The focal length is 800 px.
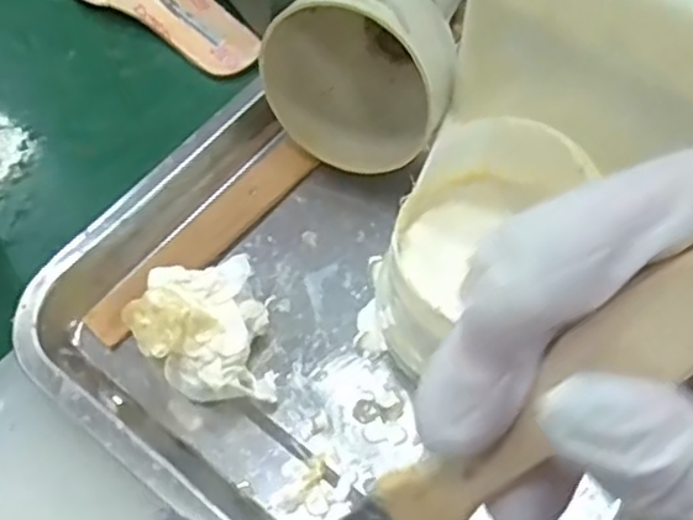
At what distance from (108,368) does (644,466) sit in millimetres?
292

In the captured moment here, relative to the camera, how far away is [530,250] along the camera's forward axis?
131 millimetres

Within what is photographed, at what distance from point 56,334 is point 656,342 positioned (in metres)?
0.299

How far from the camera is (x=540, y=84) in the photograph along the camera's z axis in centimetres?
31.9

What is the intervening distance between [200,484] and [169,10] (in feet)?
1.115

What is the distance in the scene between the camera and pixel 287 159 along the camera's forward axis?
1.363 feet

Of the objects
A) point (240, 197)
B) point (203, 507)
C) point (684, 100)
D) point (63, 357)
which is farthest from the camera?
point (240, 197)

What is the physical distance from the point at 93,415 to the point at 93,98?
25.6 centimetres

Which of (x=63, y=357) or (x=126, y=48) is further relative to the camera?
(x=126, y=48)

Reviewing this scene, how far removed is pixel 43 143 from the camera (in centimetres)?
50.2

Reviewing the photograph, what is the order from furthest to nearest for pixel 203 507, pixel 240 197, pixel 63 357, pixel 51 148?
pixel 51 148 → pixel 240 197 → pixel 63 357 → pixel 203 507

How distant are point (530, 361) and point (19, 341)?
0.915 feet

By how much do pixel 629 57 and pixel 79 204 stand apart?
332 millimetres

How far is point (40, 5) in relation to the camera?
55.6 cm

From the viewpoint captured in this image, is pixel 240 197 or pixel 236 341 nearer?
pixel 236 341

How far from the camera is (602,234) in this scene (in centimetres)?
12.8

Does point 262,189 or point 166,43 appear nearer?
point 262,189

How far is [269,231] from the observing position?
40.1 cm

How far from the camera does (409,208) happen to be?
0.340 meters

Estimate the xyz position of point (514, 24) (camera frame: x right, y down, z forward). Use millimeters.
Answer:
(65, -91, 307)

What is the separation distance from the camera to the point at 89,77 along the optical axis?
526 millimetres

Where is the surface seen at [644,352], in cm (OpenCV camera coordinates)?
(5.0, 1.6, 13.5)

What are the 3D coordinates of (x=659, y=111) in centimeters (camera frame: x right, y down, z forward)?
(11.3, -5.4, 29.0)
